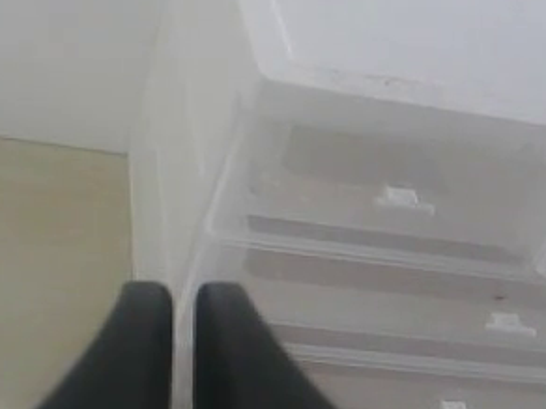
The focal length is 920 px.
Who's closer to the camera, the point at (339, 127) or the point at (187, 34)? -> point at (339, 127)
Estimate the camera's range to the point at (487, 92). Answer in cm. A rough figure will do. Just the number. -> 43
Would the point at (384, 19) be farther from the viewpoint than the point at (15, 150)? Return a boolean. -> false
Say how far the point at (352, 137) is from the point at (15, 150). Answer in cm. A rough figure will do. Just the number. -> 36
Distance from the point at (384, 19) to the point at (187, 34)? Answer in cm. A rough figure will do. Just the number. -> 13
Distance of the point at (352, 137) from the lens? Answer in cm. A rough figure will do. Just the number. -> 43
